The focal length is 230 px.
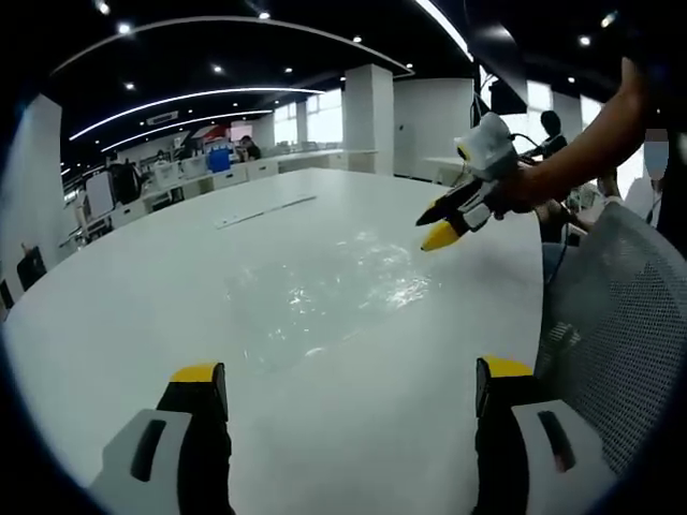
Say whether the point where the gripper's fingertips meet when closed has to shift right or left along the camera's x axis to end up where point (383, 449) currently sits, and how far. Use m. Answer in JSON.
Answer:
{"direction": "right", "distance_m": 0.025}

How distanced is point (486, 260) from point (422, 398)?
0.847 feet

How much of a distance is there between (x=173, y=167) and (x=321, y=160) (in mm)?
1927

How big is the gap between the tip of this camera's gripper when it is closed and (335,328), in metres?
0.087

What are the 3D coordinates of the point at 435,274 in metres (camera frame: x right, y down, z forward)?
(0.114, 0.020, 0.285)

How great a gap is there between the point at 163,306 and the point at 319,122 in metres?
5.949

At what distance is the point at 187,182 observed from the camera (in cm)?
164.4

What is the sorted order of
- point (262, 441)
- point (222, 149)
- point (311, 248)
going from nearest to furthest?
point (262, 441)
point (311, 248)
point (222, 149)

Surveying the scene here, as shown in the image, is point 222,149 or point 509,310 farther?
point 222,149

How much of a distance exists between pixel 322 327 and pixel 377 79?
4.495 metres

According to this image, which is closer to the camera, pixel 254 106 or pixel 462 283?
pixel 462 283

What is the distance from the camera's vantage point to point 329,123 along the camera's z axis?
15.832 feet

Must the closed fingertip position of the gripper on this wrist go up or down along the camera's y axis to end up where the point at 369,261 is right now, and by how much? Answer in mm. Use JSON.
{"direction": "up", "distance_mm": 48}

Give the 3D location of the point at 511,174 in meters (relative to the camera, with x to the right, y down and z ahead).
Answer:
(0.217, -0.113, 0.230)

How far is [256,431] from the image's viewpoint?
11.5 cm

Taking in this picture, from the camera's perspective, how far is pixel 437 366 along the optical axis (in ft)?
0.543

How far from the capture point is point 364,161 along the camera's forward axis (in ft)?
12.051

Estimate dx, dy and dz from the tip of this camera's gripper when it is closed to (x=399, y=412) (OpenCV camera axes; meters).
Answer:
(0.039, 0.059, 0.008)

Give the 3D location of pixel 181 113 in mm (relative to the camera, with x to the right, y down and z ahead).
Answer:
(-4387, -3830, 3764)

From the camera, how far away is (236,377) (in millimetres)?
155

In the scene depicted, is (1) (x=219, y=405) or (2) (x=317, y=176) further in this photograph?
(2) (x=317, y=176)

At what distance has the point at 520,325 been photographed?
190mm

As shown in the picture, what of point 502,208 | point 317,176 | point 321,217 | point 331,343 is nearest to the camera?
point 331,343

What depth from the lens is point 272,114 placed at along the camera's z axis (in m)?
5.606

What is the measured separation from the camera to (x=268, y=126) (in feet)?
18.980

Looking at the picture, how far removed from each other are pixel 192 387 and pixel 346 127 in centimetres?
470.7

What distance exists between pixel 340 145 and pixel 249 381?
196.83 inches
